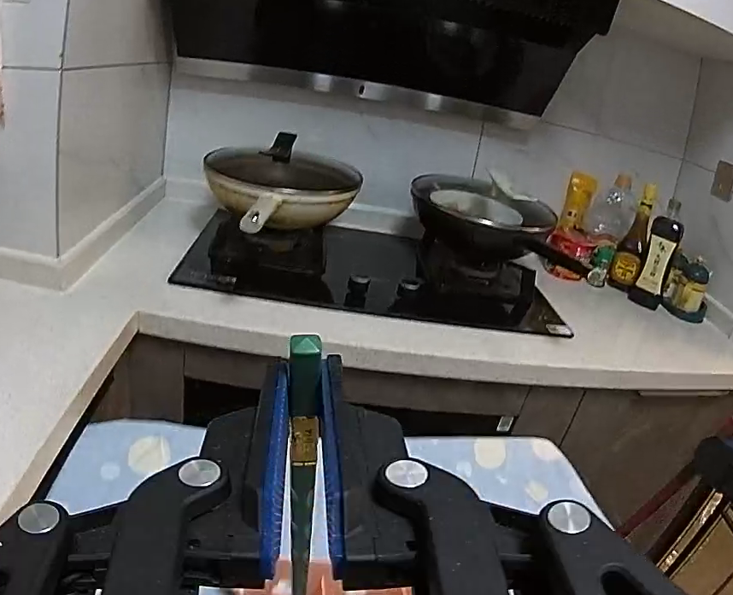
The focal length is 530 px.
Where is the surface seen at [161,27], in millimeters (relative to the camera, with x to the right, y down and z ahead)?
(-449, -596, 991)

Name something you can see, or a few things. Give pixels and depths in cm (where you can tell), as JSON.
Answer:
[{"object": "patterned tablecloth", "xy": [482, 466], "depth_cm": 69.0}, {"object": "green chopstick", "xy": [302, 500]}, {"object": "stove", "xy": [371, 278], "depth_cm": 103.6}]

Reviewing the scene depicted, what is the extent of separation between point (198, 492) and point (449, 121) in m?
1.288

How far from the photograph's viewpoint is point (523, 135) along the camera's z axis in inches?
50.26

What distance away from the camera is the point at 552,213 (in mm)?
1078

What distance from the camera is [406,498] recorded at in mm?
74

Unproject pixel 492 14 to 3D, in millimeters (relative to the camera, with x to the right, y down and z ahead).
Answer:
(270, -558, 931)

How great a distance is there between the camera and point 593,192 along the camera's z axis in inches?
51.90

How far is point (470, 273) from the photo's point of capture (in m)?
1.095

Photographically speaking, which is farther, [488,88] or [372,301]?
[488,88]

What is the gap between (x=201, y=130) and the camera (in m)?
1.218

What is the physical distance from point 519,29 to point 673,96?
643 mm

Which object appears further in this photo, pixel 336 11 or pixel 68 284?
pixel 336 11

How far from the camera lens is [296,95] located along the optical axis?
1198 millimetres

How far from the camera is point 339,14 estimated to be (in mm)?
982

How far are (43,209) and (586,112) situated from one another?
1.285 m

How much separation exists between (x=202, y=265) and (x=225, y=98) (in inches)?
19.72

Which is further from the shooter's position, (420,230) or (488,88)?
(420,230)
